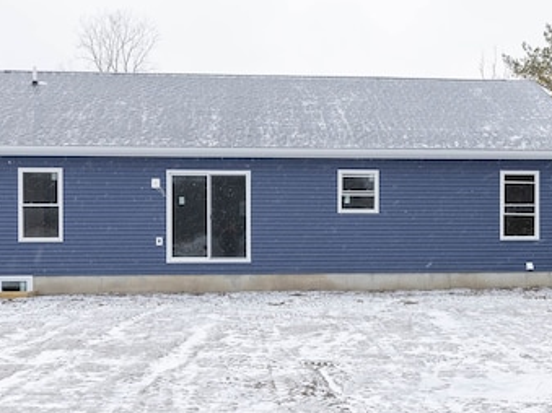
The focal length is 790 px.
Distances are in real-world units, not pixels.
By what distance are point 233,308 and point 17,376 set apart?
17.8 feet

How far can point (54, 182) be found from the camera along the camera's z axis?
14.7m

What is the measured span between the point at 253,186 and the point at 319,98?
3.42 meters

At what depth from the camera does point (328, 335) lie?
369 inches

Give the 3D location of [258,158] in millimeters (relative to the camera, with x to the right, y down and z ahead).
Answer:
(-325, -892, 14891)

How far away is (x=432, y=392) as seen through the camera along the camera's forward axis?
6245mm

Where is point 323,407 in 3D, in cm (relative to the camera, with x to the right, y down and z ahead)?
(35, 149, 582)

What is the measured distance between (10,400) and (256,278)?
890 cm

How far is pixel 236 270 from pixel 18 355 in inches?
272

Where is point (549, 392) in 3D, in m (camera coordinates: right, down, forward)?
(2.19, 1.49, 6.19)

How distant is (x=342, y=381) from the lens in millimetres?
6755

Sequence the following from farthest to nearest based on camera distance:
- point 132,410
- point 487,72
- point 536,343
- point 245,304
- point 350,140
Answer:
point 487,72, point 350,140, point 245,304, point 536,343, point 132,410

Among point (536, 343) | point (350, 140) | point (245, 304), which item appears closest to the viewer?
point (536, 343)

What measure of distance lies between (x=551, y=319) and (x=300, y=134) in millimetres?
6419

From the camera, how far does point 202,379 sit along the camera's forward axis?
690 cm

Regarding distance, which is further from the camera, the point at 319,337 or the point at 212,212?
the point at 212,212

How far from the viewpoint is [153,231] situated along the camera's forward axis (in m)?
14.8

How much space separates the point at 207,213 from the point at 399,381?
8597mm

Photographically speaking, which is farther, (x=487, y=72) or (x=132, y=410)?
(x=487, y=72)

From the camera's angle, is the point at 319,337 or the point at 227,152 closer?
the point at 319,337

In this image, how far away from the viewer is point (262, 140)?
49.3ft

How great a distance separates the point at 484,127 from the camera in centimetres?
1589

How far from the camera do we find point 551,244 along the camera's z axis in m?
15.2
